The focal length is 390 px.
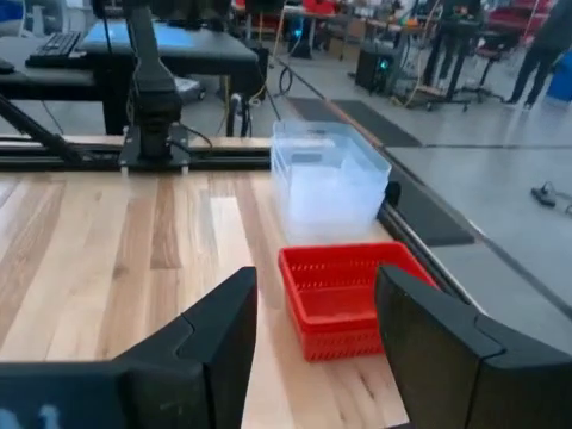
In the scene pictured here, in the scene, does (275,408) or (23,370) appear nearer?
(23,370)

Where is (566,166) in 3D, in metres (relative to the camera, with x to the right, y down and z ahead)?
(2.567, -0.442, 3.566)

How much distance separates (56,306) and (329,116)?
3.975m

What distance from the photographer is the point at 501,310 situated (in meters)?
1.811

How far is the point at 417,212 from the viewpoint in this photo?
8.437 ft

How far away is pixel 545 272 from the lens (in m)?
2.129

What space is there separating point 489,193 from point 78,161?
295.8 cm

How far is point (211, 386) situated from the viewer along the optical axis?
6.2cm

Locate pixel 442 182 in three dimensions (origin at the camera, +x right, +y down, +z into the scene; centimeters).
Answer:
(122.0, -24.5, 304.3)

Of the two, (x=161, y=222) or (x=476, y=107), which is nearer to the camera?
(x=161, y=222)

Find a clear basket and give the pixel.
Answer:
(328, 179)

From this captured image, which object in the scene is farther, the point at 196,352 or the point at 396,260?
the point at 396,260

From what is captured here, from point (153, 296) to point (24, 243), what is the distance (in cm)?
20.9

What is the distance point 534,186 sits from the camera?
3.157 meters

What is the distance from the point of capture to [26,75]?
3.315 ft

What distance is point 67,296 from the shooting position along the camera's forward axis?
1.424ft

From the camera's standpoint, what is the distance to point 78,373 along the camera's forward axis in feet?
0.113

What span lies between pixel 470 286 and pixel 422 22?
3.862m
